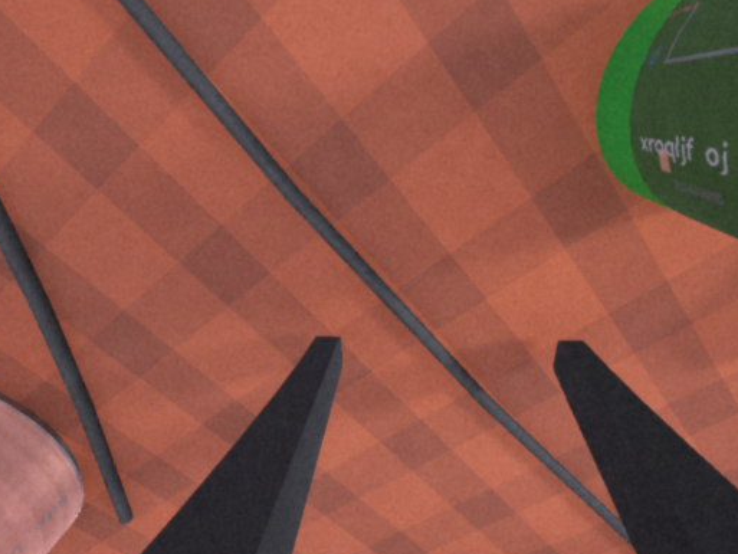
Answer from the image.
What left-right shift would put the TCP in line with pixel (284, 258)? (Unit: mm) A rough figure will do. Reply in plain English.
Roughly 45 millimeters left for pixel (284, 258).
Along the tool's pointing axis, how far past the tip is pixel (301, 19)? (Unit: mm) A rough figure will do. Reply in plain English.
5 millimeters or so.
If the gripper were to line up with pixel (301, 19), would it shift left or right? Reply in plain English.
Left!
Determine the axial distance between the fingertips and pixel (284, 258). (Unit: mm) A rough figure will do. Reply in plain English.
Pixel (284, 258): 6 millimeters.
What's the gripper-frame vertical offset between the gripper's line and pixel (301, 19)? (Unit: mm) A rough figure will do. Reply in plain English.
Jog 81 millimeters up.
Pixel (284, 258): how far above or below the gripper axis, as the wrist camera sees it? (Unit: mm) A rough figure will do. Reply in plain English.
26 millimeters up.
